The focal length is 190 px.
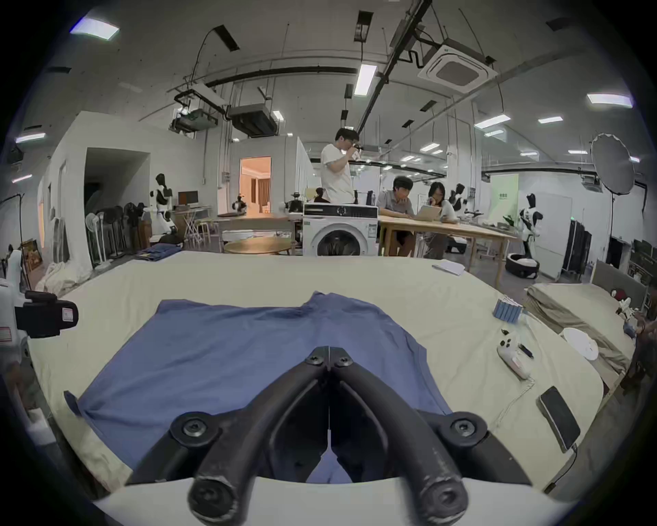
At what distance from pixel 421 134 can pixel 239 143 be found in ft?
23.390

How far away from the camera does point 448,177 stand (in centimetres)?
550.3

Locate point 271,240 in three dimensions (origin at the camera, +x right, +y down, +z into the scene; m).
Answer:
(-0.629, -0.253, 2.085)

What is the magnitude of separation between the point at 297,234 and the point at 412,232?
139.8 cm

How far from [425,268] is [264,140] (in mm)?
6543

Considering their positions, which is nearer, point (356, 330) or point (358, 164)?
point (356, 330)

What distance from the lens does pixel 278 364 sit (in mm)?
313

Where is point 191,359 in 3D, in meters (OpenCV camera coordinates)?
(-0.266, 0.186, 0.285)

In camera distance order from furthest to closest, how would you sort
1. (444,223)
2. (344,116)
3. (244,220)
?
(344,116) → (444,223) → (244,220)

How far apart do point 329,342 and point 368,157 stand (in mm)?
9415

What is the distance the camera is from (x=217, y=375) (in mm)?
269

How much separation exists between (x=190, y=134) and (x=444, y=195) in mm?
7080

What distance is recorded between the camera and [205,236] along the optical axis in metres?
4.088

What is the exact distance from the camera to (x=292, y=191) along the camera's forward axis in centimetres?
595.1

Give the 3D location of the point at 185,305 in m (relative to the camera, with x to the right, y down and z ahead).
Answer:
(-0.397, 0.119, 0.439)

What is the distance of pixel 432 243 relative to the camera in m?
2.207

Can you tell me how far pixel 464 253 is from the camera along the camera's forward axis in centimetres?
367.2

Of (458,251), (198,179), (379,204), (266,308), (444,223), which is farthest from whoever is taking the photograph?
(198,179)

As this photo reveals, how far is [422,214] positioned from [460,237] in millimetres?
2698

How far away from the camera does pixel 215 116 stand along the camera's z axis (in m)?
4.104

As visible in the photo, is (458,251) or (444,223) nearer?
(444,223)

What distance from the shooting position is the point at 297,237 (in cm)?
178.0

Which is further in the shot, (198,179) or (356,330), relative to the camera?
(198,179)
